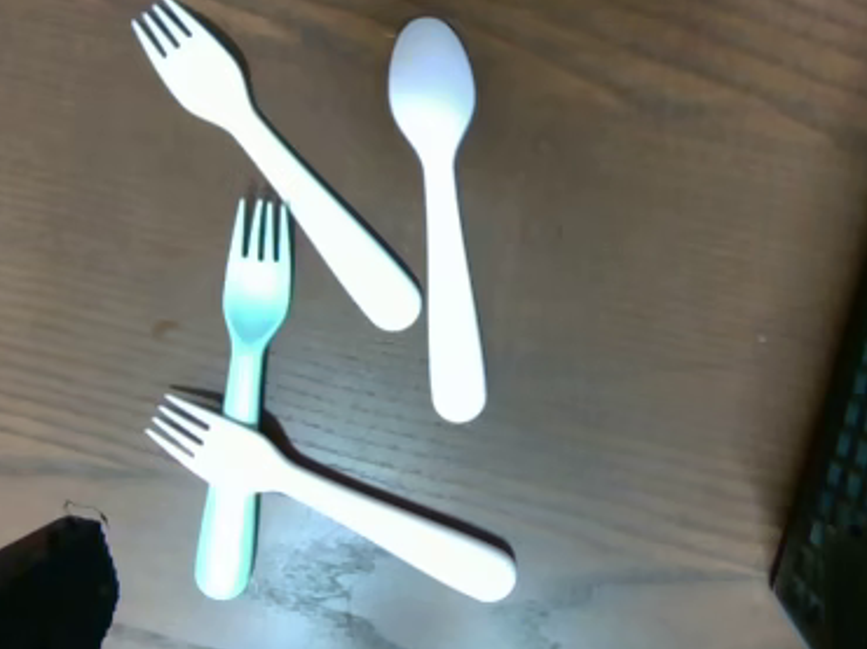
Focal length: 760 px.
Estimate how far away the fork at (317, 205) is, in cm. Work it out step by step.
Physical span ~ 16.0 cm
Opposite edges: (147, 11), (416, 318)
Span in pixels = sqrt((416 - 147)**2 + (318 - 11)**2) = 408 px
Distance = focal length * physical span / span in pixels = 760 * 16.0 / 408 = 29.8 cm
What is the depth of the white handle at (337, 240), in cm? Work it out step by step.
Physical span ~ 10.5 cm
Opposite edges: (234, 126), (412, 322)
Span in pixels = sqrt((412 - 234)**2 + (322 - 126)**2) = 265 px
Distance = focal length * physical span / span in pixels = 760 * 10.5 / 265 = 30.1 cm
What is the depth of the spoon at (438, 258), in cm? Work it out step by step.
Physical span ~ 15.9 cm
Opposite edges: (429, 19), (444, 417)
Span in pixels = sqrt((444 - 429)**2 + (417 - 19)**2) = 398 px
Distance = focal length * physical span / span in pixels = 760 * 15.9 / 398 = 30.4 cm
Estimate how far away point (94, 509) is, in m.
0.308
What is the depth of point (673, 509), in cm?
31.8
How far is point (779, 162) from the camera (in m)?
0.312
